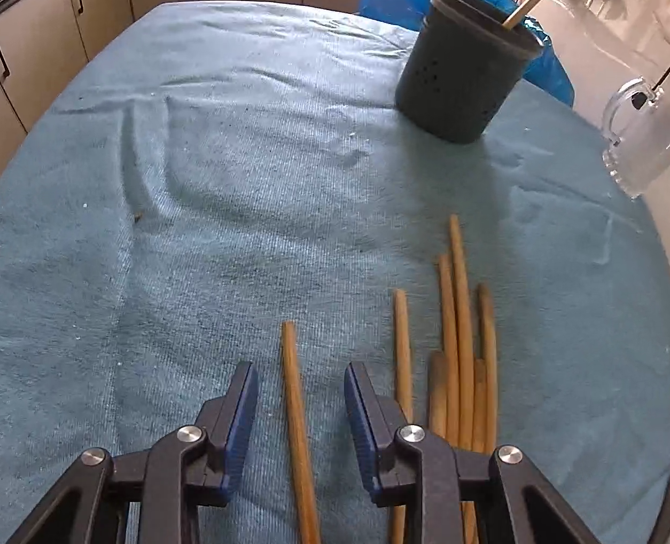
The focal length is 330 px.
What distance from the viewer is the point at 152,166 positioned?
6.05 inches

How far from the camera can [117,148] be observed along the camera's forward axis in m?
0.154

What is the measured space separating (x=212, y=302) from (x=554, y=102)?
0.486m

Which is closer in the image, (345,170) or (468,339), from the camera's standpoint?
(468,339)

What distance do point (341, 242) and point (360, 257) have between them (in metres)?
0.012

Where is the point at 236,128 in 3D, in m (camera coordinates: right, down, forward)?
(-0.057, -0.087, 0.177)

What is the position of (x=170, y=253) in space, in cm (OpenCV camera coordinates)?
(-7.4, -0.9, 13.6)

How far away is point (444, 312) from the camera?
0.496 feet

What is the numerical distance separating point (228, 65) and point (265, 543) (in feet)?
0.966

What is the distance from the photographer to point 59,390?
0.097m

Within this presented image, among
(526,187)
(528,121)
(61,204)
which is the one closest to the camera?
(61,204)

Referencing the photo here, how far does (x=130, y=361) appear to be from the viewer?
112mm

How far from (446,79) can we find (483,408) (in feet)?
0.621

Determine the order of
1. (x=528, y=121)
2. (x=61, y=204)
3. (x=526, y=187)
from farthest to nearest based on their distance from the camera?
(x=528, y=121) > (x=526, y=187) > (x=61, y=204)

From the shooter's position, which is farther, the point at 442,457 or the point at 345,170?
the point at 345,170

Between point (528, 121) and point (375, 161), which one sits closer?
point (375, 161)

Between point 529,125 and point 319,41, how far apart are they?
0.222m

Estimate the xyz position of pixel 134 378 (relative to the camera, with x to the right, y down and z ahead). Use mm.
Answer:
(-80, 43, 110)

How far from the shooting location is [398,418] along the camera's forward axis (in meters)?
0.086

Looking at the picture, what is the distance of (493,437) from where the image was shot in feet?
0.421

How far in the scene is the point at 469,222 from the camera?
0.185 meters

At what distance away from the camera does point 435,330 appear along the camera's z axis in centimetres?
14.9

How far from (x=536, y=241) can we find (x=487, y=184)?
5.2 cm
